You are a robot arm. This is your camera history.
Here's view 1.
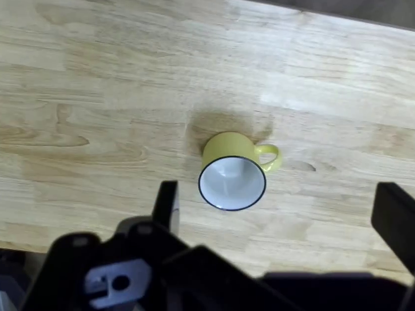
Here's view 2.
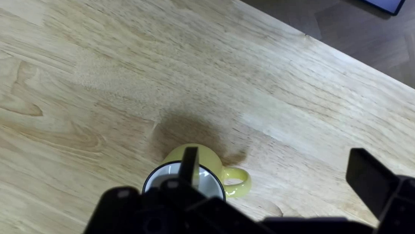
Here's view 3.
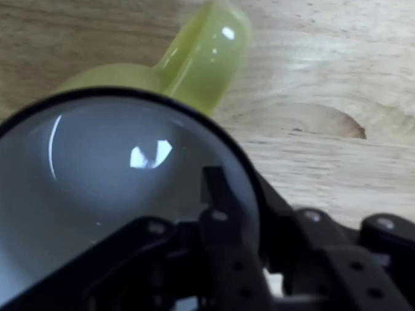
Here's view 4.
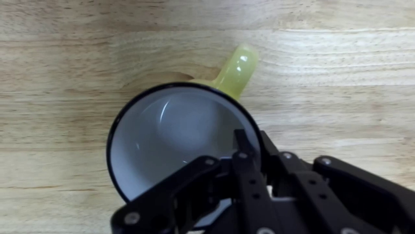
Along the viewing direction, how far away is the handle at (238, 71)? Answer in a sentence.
The distance between the lens and the handle at (238, 71) is 8.3 inches.
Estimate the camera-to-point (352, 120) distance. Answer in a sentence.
Along the camera's viewing axis, point (352, 120) is 9.1 inches out.
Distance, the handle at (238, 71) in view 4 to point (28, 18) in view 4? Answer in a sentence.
From the handle at (238, 71) in view 4 to point (28, 18) in view 4 it is 7.5 inches.
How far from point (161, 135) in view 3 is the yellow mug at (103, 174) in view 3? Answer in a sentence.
The direct distance between the yellow mug at (103, 174) in view 3 and point (161, 135) in view 3 works out to 1.2 inches.
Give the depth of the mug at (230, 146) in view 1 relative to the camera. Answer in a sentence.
The mug at (230, 146) in view 1 has a depth from the camera of 20.4 inches.
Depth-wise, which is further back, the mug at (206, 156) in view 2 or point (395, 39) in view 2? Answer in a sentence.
Of the mug at (206, 156) in view 2 and point (395, 39) in view 2, the more distant from the viewpoint is point (395, 39) in view 2.
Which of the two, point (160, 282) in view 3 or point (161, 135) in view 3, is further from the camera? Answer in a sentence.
When point (160, 282) in view 3 and point (161, 135) in view 3 are compared by camera distance, the farther is point (161, 135) in view 3.
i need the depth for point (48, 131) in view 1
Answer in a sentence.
Point (48, 131) in view 1 lies at roughly 22.5 inches from the camera.
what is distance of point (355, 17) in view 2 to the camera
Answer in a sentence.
Along the camera's viewing axis, point (355, 17) in view 2 is 38.9 inches out.
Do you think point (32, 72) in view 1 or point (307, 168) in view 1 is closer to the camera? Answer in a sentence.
Of point (32, 72) in view 1 and point (307, 168) in view 1, the lower depth value goes to point (32, 72) in view 1.
